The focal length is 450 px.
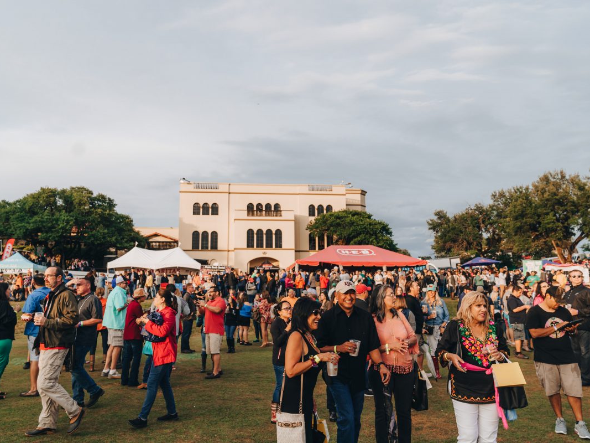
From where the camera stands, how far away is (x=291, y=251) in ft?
171

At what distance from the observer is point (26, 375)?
28.5 ft

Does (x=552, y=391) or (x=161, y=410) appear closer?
(x=552, y=391)

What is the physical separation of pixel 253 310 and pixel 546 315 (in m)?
8.63

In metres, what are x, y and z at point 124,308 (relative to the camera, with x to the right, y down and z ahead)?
(-3.14, 1.59, 8.25)

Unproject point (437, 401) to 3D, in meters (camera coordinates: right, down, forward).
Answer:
(2.17, 2.74, 6.98)

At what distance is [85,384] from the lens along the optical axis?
623 centimetres

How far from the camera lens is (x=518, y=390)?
153 inches

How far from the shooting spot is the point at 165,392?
5.68 metres

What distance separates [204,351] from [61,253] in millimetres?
45651

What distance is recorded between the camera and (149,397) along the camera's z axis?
540 cm

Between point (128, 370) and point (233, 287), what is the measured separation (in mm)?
12607

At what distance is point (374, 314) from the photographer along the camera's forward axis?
4901mm

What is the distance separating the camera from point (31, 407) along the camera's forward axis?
251 inches

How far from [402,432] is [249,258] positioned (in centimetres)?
4769

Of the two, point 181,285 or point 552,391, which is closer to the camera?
point 552,391

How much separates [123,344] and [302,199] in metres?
49.0

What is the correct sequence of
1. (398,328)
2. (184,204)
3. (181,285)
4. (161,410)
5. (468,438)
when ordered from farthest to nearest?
(184,204) > (181,285) > (161,410) > (398,328) > (468,438)

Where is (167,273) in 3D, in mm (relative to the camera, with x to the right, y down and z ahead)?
(-7976, 3231, 28092)

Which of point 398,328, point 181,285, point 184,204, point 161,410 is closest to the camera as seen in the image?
point 398,328

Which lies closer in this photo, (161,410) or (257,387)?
(161,410)

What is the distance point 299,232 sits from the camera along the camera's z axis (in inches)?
2211

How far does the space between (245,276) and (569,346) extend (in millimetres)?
17442
